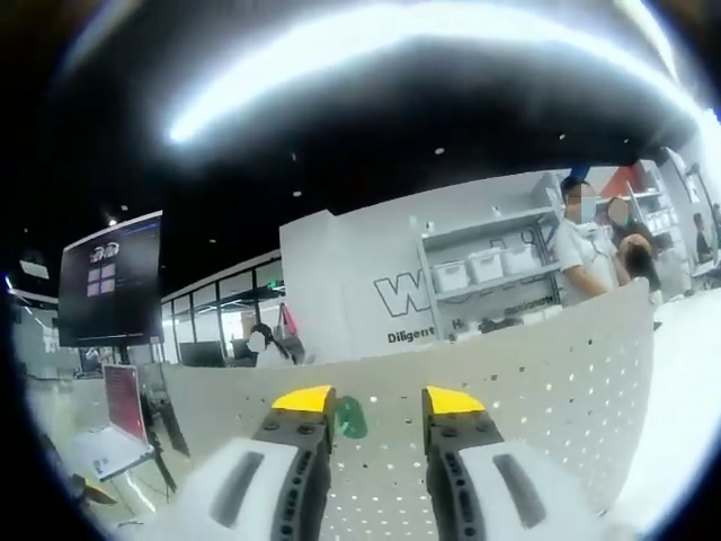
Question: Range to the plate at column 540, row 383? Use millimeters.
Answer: 156 mm

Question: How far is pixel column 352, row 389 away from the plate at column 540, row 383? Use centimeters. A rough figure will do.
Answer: 17 cm

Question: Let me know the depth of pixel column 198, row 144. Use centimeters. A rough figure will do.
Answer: 143 cm

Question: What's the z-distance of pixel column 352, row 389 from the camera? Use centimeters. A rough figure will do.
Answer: 19 cm

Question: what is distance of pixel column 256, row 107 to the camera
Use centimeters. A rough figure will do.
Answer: 134 cm

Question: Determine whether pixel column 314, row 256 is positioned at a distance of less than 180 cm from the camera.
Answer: No

